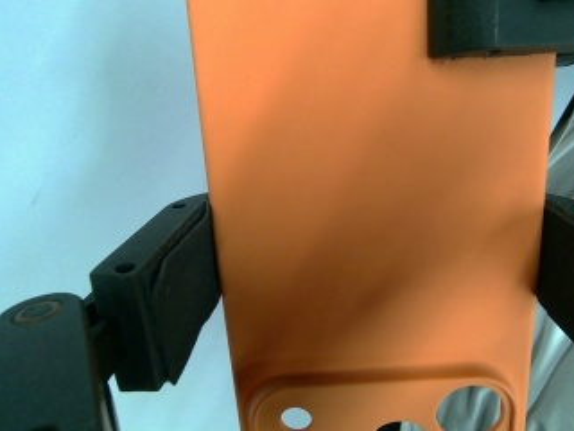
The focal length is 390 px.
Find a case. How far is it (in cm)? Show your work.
Position in the image: (373, 180)
Endpoints: (214, 215), (542, 215)
Apparent size = 542 − 214 = 328 px
Real size ≈ 6.9 cm
Depth = focal length × real size / apparent size = 390 × 6.9 / 328 = 8.2 cm
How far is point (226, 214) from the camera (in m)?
0.080
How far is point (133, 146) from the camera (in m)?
0.145
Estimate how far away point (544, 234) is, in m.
0.084
